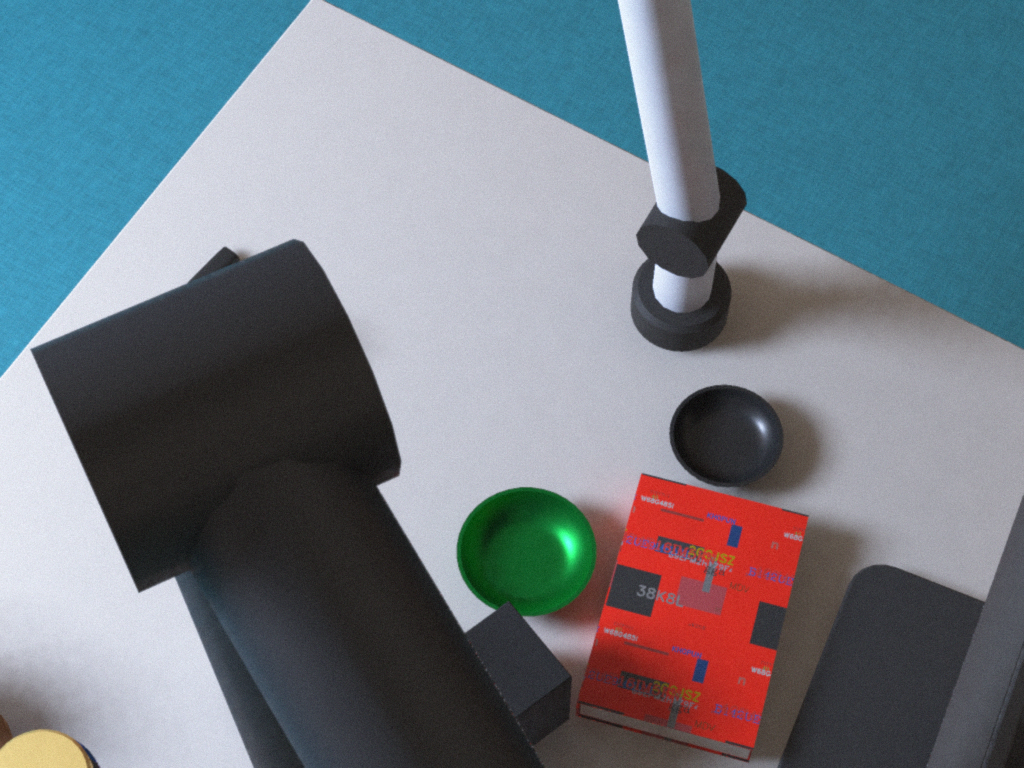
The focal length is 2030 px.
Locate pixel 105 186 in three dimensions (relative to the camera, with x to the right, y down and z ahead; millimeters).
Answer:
(-483, -235, 2413)

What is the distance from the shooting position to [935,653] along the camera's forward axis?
1.37 m

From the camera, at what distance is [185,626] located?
4.564ft

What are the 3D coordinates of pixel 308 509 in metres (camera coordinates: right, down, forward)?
(-0.068, 0.042, 0.674)

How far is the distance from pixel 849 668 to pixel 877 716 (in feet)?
0.12

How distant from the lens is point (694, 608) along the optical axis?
1.37 meters

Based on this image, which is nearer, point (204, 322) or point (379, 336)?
point (204, 322)

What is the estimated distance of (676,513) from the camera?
4.588 feet

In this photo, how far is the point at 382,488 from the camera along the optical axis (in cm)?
143.9

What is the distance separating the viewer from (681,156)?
1304 mm

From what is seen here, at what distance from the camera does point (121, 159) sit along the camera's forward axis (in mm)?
2430

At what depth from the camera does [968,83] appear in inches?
97.53

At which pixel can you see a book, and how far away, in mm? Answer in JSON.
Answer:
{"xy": [693, 617], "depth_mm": 1363}

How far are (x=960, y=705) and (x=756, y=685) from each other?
9.67 inches

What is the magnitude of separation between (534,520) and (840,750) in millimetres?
261

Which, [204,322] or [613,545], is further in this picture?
[613,545]

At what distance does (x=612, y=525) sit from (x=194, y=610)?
2.226 ft

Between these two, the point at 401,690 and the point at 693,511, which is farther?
the point at 693,511
